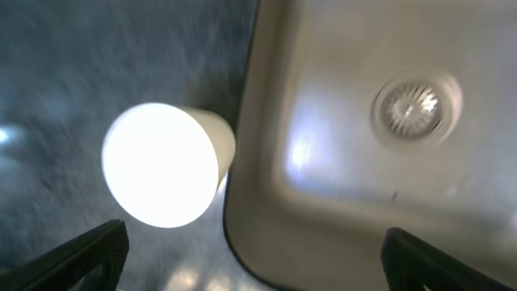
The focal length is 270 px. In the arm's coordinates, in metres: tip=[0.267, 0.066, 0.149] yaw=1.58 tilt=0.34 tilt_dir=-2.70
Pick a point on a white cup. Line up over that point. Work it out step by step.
White cup: pixel (170, 145)
Where the gripper would land: (282, 154)
Error right in the picture ≈ -0.063 m
Error up in the picture ≈ 0.021 m
Picture right, in the arm's axes = (cos(yaw), sin(yaw)) = (cos(1.58), sin(1.58)) = (-0.009, 1.000)
Picture up, in the arm's axes = (-sin(yaw), cos(yaw)) = (-1.000, -0.009)
Move = error right × picture right + error up × picture up = -0.063 × (-0.009, 1.000) + 0.021 × (-1.000, -0.009) = (-0.020, -0.063) m
New position = tip + move = (0.267, 0.066) + (-0.020, -0.063) = (0.247, 0.003) m
Distance to move = √((-0.020)² + (-0.063)²) = 0.066 m
Lined up before the move (within 0.02 m)? 0.066 ≥ 0.02, so no
